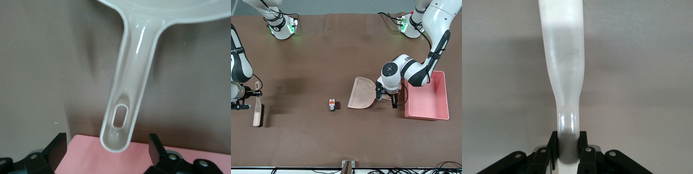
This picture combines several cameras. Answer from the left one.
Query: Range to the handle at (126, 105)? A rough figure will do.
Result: ~0.14 meters
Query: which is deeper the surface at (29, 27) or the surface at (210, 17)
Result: the surface at (29, 27)
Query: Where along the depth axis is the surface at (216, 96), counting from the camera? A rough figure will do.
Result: ~0.20 meters
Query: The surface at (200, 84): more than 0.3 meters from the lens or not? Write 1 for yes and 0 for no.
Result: 0
